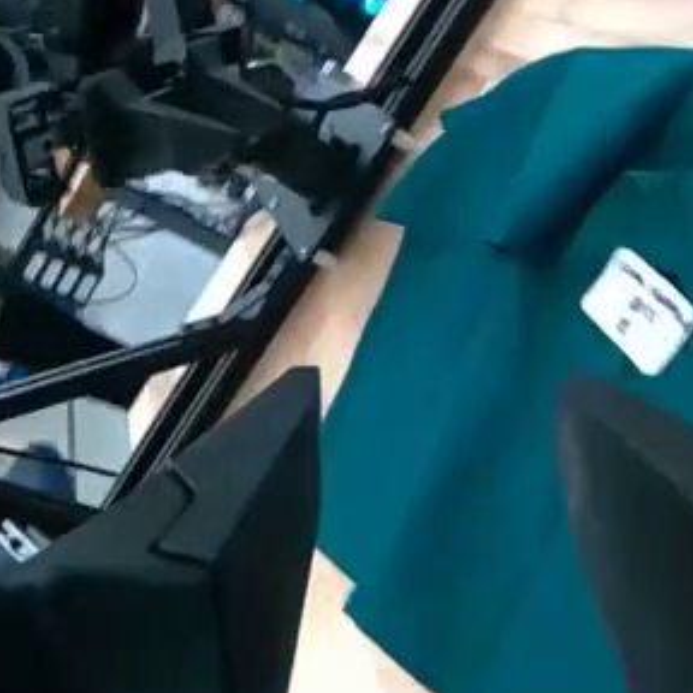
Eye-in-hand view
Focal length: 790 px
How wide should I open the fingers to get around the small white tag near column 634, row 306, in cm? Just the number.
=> 3.4
